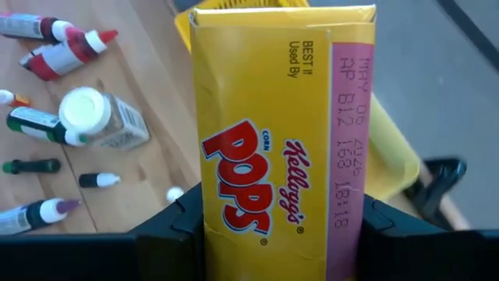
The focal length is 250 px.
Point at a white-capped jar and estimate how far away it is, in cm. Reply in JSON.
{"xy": [96, 114], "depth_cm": 23.6}
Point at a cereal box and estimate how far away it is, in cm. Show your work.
Pixel: (283, 69)
Edge pixels: (200, 146), (367, 143)
Size in pixels = √((367 - 200)² + (146 - 143)²) = 167 px
Real size ≈ 3.7 cm
Distance from the camera = focal length × real size / size in pixels = 250 × 3.7 / 167 = 5.5 cm
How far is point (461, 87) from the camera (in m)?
1.207
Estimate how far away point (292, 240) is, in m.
0.056
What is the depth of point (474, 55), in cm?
123.6
